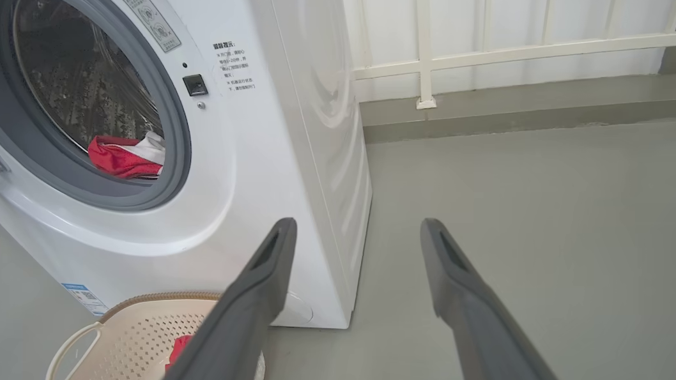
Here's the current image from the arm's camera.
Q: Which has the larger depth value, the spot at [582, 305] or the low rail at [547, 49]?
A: the low rail at [547, 49]
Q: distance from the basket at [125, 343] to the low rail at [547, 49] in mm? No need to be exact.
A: 1258 millimeters
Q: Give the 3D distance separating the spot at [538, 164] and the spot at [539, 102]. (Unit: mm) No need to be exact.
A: 272 millimeters
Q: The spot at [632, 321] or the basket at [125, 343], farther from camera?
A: the basket at [125, 343]
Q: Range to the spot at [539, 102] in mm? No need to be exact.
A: 942 millimeters
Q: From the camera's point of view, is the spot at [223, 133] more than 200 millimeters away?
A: yes
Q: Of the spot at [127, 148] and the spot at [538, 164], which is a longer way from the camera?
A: the spot at [538, 164]
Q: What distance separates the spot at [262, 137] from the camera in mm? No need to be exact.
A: 332 millimeters
